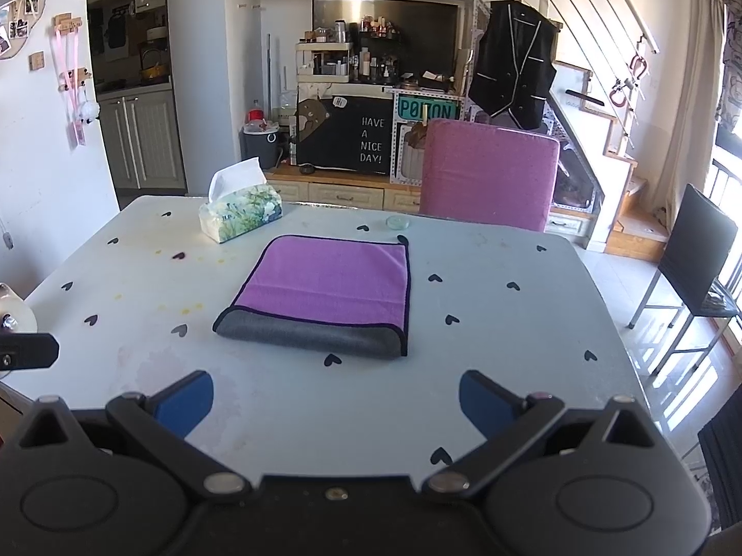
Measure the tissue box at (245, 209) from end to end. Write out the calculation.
Physical span ≈ 19.3 cm
Opposite edges: (201, 228), (279, 195)
Apparent span = √((279 - 201)² + (228 - 195)²) = 85 px
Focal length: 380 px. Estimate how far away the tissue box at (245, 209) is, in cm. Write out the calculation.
Depth = focal length × physical span / apparent span = 380 × 19.3 / 85 = 86.3 cm
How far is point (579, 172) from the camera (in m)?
2.004
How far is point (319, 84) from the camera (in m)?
2.139
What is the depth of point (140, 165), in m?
2.605
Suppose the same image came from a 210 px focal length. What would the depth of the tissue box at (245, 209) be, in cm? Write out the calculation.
Depth = focal length × physical span / apparent span = 210 × 19.3 / 85 = 47.7 cm
